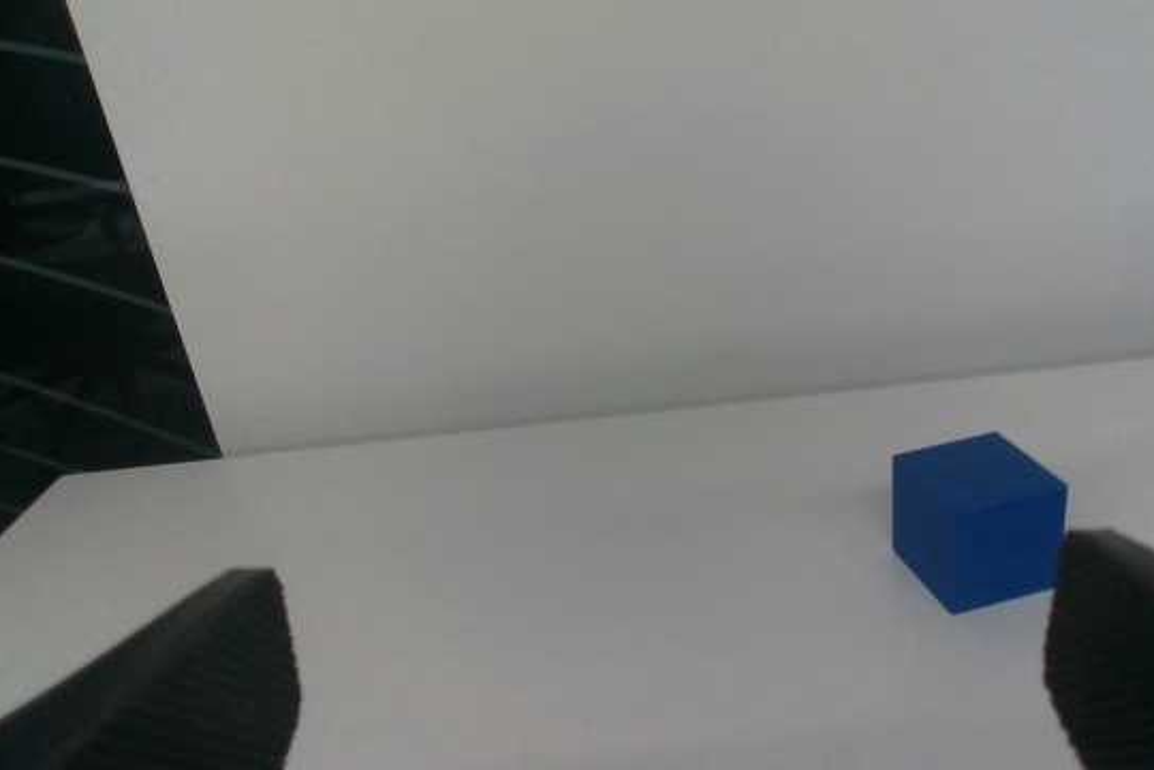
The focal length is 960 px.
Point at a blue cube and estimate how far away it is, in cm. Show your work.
Location: (979, 501)
Edges: (894, 541), (1065, 501)
Apparent size = √((1065 - 894)² + (541 - 501)²) = 176 px
Actual size ≈ 7.6 cm
Distance = focal length · actual size / apparent size = 960 · 7.6 / 176 = 41.5 cm
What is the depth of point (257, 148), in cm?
56.5
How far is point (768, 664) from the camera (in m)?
0.390
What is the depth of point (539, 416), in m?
0.651
